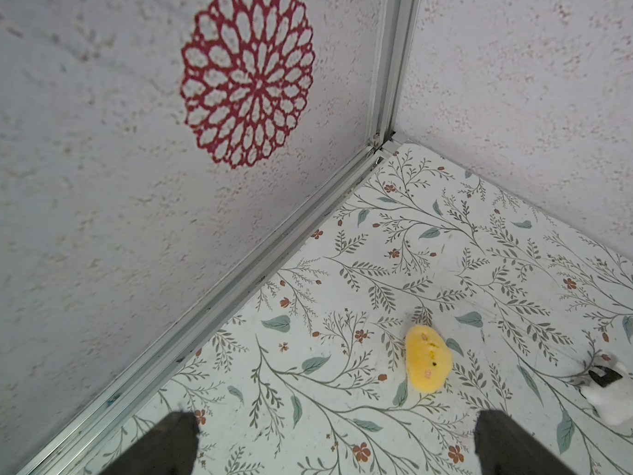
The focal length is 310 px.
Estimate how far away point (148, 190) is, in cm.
28.1
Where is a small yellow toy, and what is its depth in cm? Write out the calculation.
Position in the image: (428, 355)
Endpoints: (406, 360), (452, 358)
Size in pixels = √((452 - 406)² + (360 - 358)²) = 46 px
Actual size ≈ 4.7 cm
Depth = focal length · actual size / size in pixels = 310 · 4.7 / 46 = 31.7 cm
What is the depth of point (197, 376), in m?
0.321
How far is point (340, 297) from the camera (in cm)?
37.2
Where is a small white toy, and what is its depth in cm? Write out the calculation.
Position in the image: (610, 389)
Endpoints: (593, 405), (630, 377)
Size in pixels = √((630 - 593)² + (405 - 377)²) = 46 px
Actual size ≈ 4.6 cm
Depth = focal length · actual size / size in pixels = 310 · 4.6 / 46 = 31.0 cm
